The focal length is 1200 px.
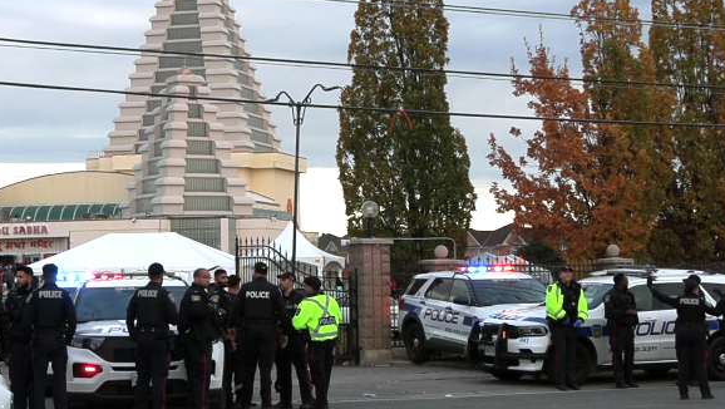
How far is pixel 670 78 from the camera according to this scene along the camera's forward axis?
41.9 metres

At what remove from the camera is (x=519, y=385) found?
19.6 meters

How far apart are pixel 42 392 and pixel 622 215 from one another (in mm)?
27434

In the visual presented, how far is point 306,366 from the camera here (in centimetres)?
1566

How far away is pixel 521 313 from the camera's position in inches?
781

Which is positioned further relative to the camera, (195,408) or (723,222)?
(723,222)

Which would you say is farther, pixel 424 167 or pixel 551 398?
pixel 424 167

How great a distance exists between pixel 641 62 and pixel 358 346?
1898 centimetres

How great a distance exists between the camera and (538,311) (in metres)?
19.9

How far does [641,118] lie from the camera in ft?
128

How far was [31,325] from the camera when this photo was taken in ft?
43.3

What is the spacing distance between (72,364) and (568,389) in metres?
8.10

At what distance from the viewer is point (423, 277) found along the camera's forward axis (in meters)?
24.2

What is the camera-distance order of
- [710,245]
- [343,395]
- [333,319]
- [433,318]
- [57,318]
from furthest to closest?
[710,245], [433,318], [343,395], [333,319], [57,318]

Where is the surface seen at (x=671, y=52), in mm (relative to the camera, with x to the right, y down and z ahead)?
(10760, -5305, 42013)

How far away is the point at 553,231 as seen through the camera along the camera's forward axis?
38.7m

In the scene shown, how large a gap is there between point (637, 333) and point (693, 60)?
23894 millimetres

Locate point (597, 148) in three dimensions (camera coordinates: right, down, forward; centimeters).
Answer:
(743, -176, 3810)

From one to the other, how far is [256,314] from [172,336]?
1354 mm

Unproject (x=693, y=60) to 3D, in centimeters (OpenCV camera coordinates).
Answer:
(1139, -495, 4162)

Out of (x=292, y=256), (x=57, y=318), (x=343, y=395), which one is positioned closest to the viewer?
(x=57, y=318)

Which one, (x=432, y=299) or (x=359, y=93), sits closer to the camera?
(x=432, y=299)

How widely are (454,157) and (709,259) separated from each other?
9541mm
